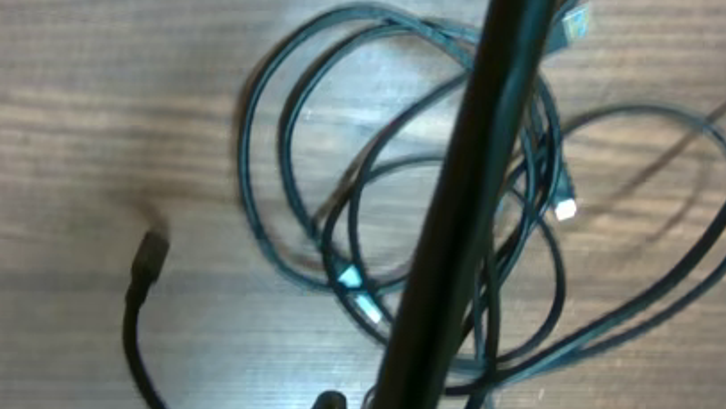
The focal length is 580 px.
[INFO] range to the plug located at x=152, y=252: 24.1 centimetres.
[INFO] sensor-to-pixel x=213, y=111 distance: 23.4 centimetres.
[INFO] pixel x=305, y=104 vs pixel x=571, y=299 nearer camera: Pixel x=305, y=104.
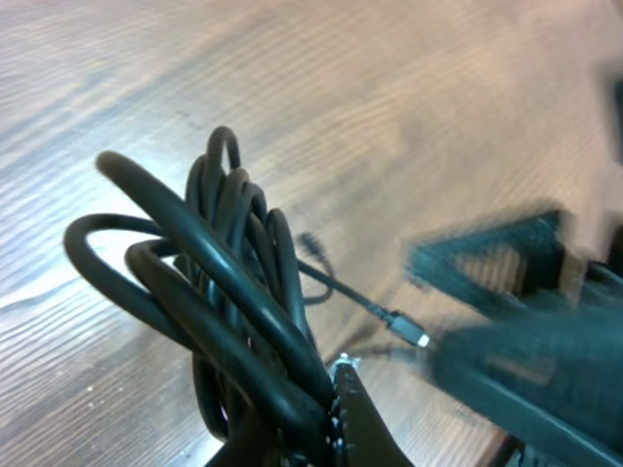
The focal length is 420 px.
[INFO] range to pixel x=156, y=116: 35.2 centimetres.
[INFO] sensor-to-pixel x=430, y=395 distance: 39.6 centimetres.
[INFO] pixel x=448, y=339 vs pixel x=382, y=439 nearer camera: Pixel x=382, y=439.
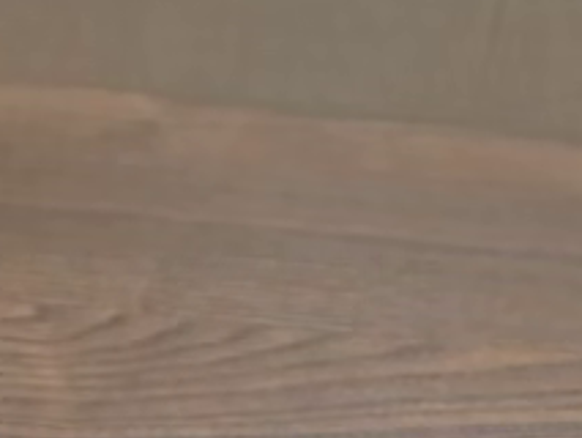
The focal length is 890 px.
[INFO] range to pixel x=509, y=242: 50.1 centimetres.
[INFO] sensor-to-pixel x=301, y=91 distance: 62.1 centimetres.
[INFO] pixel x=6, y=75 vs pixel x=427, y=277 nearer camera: Pixel x=427, y=277.
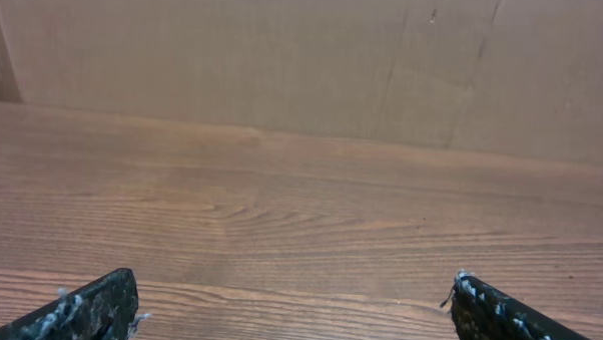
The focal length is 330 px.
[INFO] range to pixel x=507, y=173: 57.1 centimetres.
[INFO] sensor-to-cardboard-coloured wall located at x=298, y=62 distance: 56.9 centimetres.
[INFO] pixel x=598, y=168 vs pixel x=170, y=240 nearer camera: Pixel x=170, y=240.
